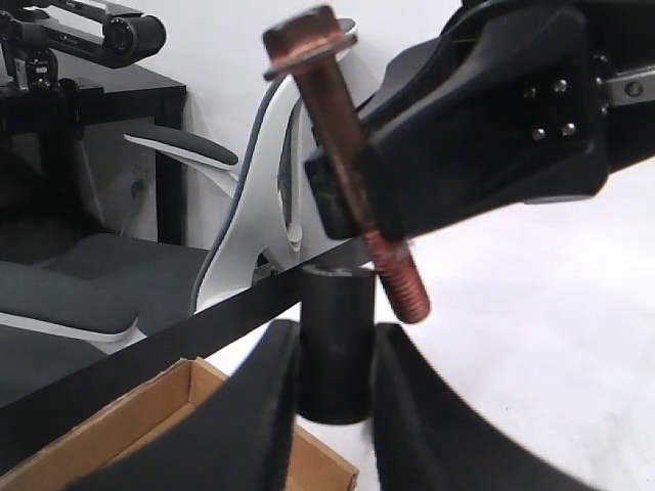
I'd like the distance from the camera to the surface at (x=570, y=456). [cm] about 38.4 cm
I'd like the distance from the camera to the surface at (x=614, y=316). [cm] about 55.3 cm
I'd like the distance from the camera to the surface at (x=632, y=92). [cm] about 13.4 cm
I'd like the distance from the camera to the surface at (x=337, y=95). [cm] about 9.9 cm
I'd like the distance from the camera to the surface at (x=376, y=237). [cm] about 11.1 cm
I'd like the distance from the camera to the surface at (x=124, y=56). [cm] about 87.7 cm
What is the depth value of the surface at (x=153, y=196) in cm? about 141.4 cm
